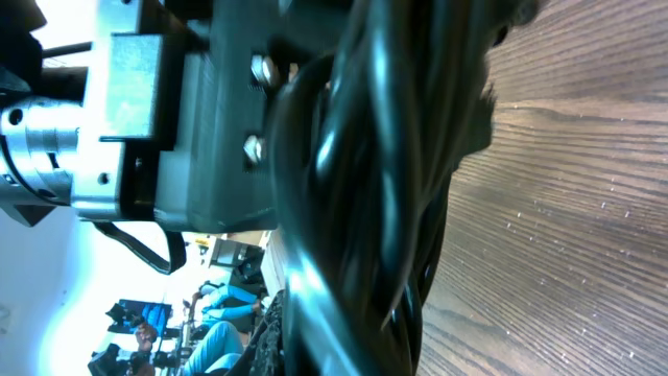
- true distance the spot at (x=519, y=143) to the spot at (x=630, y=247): 10.4 cm
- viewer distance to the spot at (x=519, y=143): 25.6 cm
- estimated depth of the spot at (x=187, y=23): 9.4 cm
